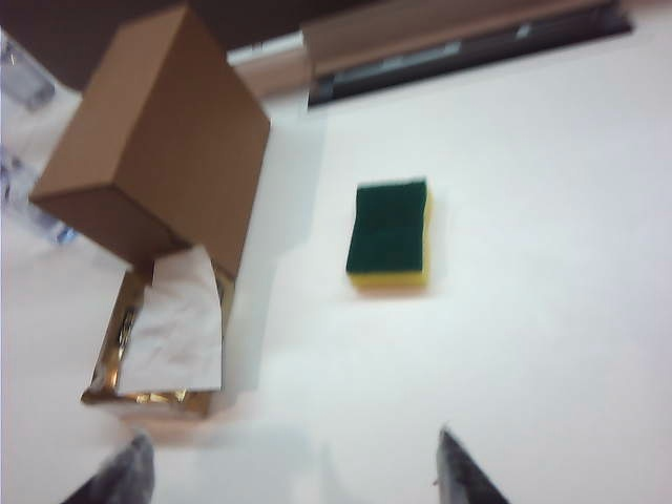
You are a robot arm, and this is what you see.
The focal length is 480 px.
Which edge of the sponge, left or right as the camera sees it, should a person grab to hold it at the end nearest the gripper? Left.
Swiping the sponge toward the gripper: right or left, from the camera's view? Left.
